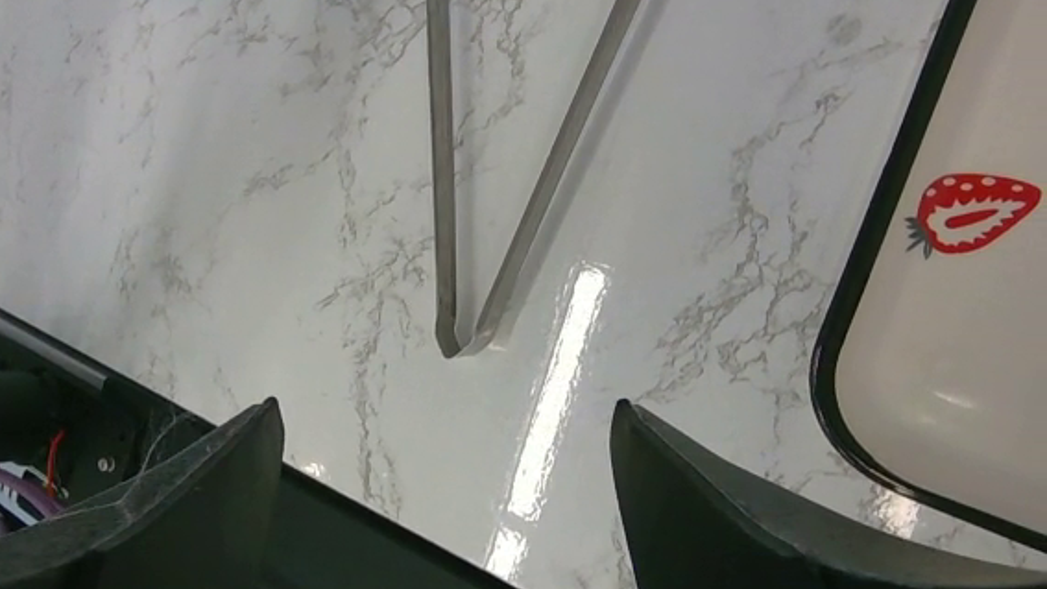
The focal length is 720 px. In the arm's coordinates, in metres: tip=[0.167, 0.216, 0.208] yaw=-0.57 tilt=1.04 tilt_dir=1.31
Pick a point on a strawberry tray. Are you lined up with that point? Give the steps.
Strawberry tray: pixel (929, 360)
Spot straight below the gripper: (654, 405)
Offset right in the image ≈ 0.106 m
Offset up in the image ≈ 0.016 m
Image right, in the arm's axes = (cos(yaw), sin(yaw)) = (cos(-0.57), sin(-0.57)) = (0.842, -0.540)
Image up, in the arm's axes = (-sin(yaw), cos(yaw)) = (0.540, 0.842)
Move = offset right * image right + offset up * image up = 0.106 * (0.842, -0.540) + 0.016 * (0.540, 0.842) = (0.098, -0.044) m
Goal = tip + move = (0.167, 0.216) + (0.098, -0.044) = (0.265, 0.172) m
Distance to move = sqrt(0.098^2 + (-0.044)^2) = 0.107 m
Lined up (within 0.02 m)? 0.107 >= 0.02, so no
